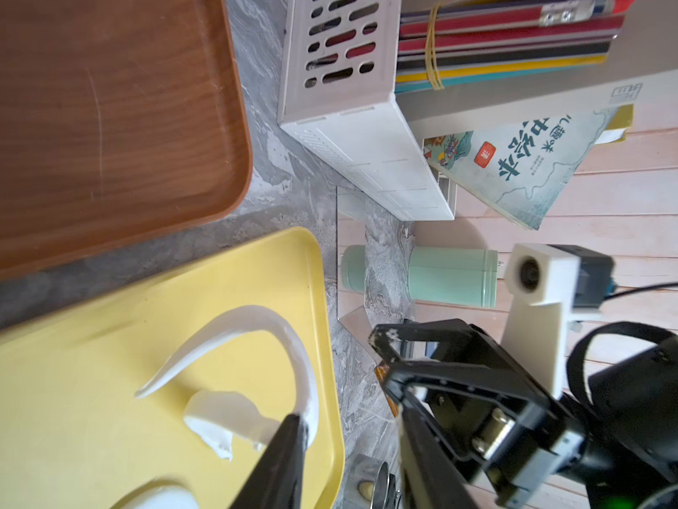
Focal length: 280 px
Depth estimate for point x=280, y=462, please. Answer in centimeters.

roughly 7.1 centimeters

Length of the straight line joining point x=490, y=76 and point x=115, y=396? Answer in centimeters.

roughly 24.8 centimeters

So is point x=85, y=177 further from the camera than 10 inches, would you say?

no

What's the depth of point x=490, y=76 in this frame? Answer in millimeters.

roughly 167 millimeters

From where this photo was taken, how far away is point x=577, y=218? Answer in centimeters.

roughly 50.0 centimeters

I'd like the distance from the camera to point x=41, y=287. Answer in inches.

roughly 4.3 inches

